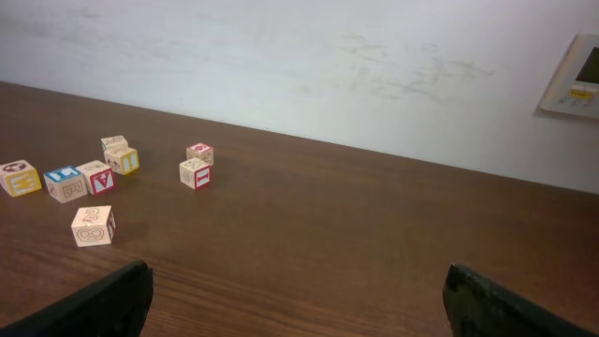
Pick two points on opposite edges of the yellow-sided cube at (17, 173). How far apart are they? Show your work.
Actual size ≈ 4.0 cm
Edges: (14, 162), (24, 193)
Apparent size = √((24 - 14)² + (193 - 162)²) = 33 px
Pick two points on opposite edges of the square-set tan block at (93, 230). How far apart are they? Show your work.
Actual size ≈ 3.9 cm
Edges: (91, 207), (95, 244)
Apparent size = √((95 - 91)² + (244 - 207)²) = 37 px
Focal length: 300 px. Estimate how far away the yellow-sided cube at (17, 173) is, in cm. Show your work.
Distance from the camera = focal length · actual size / apparent size = 300 · 4.0 / 33 = 36.4 cm
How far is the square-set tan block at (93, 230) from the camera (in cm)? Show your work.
Distance from the camera = focal length · actual size / apparent size = 300 · 3.9 / 37 = 31.6 cm
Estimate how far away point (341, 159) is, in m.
0.574
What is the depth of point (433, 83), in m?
0.548
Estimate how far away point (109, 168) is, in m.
0.391
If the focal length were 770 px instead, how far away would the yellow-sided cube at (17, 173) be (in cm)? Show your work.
Distance from the camera = focal length · actual size / apparent size = 770 · 4.0 / 33 = 93.3 cm
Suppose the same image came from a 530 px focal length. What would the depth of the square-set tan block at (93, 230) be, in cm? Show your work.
Distance from the camera = focal length · actual size / apparent size = 530 · 3.9 / 37 = 55.9 cm
